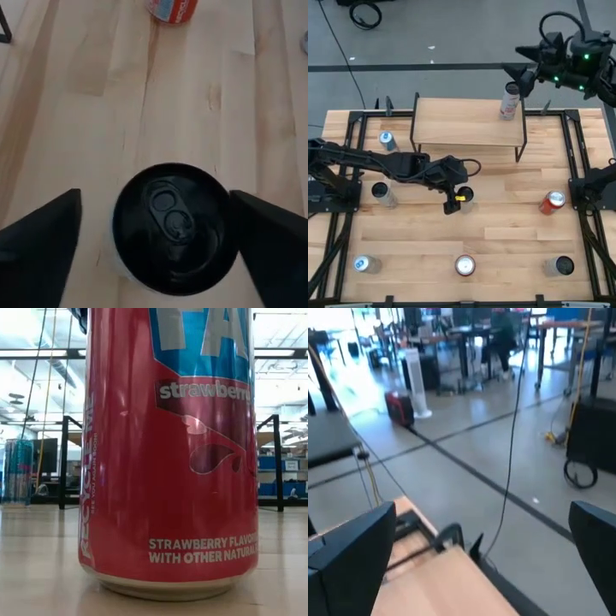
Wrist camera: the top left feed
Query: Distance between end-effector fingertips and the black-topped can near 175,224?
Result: Around 15mm to the black-topped can near 175,224.
